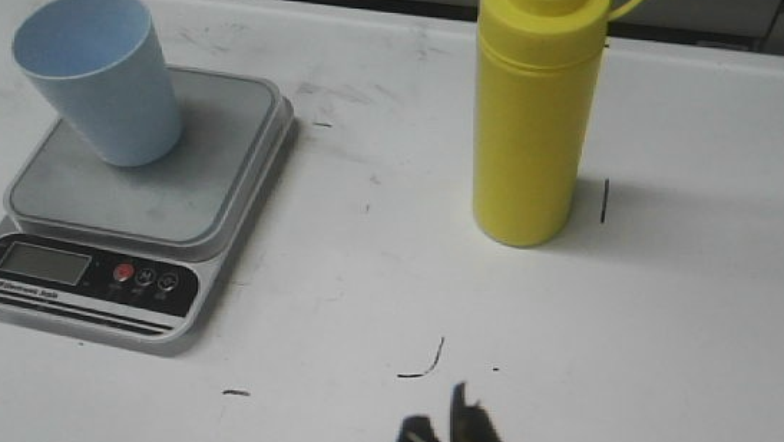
width of the cup near x=89, y=50 in scene:
7.1 cm
the bottle near x=545, y=0 distance from viewpoint:
31.1 cm
measured depth of the cup near x=89, y=50:
42.3 cm
the scale near x=109, y=254 depth (from camera):
42.6 cm
Euclidean distance the bottle near x=545, y=0 to the scale near x=109, y=254:
29.0 cm
